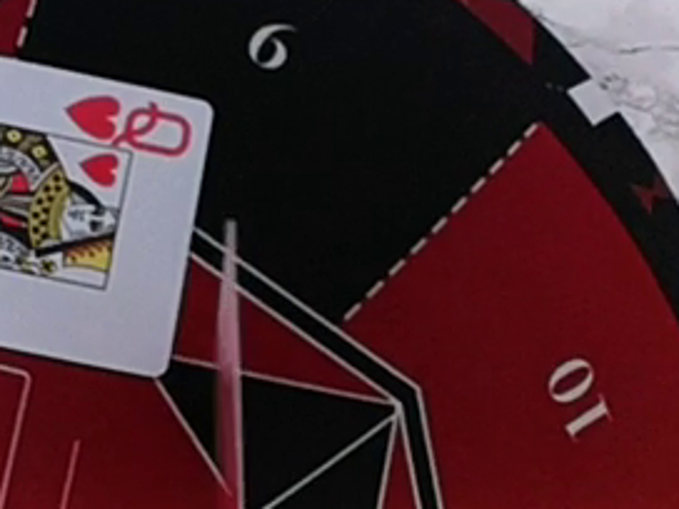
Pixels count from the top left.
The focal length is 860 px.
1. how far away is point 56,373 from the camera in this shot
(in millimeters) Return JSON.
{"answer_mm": 171}
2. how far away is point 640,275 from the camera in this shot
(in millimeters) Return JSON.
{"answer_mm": 221}
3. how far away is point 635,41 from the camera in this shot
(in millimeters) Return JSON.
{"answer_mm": 241}
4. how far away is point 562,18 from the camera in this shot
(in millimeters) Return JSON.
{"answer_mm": 233}
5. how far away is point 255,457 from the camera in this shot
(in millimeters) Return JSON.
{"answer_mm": 181}
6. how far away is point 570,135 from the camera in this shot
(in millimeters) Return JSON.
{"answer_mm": 223}
